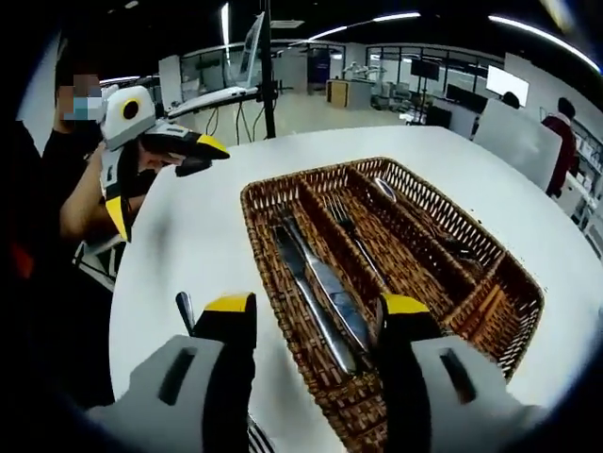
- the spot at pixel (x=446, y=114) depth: 2.53 m
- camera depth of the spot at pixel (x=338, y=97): 3.97 m
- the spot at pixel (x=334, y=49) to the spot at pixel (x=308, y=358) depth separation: 4.20 m
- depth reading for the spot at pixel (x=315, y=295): 0.18 m
